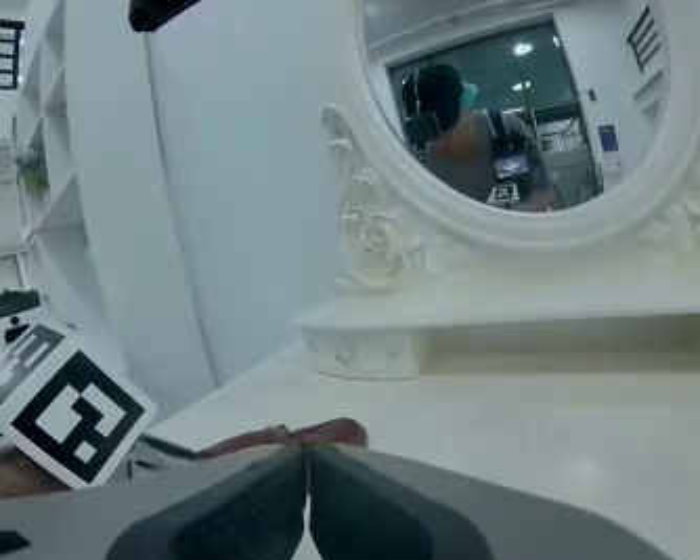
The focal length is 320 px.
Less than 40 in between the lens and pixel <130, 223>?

Yep

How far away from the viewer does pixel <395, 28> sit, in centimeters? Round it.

Maybe 45 cm.

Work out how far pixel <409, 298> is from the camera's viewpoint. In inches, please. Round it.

I'd estimate 19 in.

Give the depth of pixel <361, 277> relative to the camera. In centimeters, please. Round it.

It's about 53 cm away.

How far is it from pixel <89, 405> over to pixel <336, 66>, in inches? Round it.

Close to 22 in.

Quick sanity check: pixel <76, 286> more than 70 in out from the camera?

Nope

